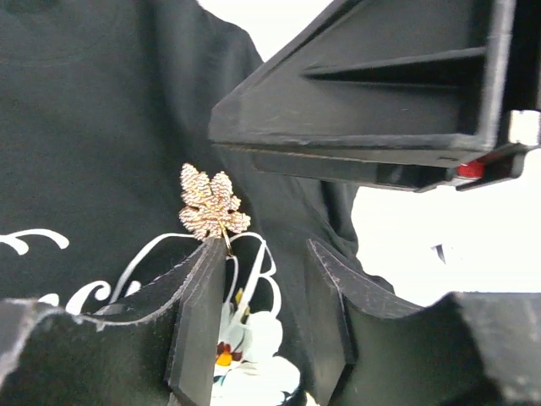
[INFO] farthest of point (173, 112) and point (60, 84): point (173, 112)
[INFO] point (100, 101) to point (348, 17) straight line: 0.117 m
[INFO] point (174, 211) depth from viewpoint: 0.158 m
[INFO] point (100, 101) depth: 0.153 m
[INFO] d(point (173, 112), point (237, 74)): 0.088 m
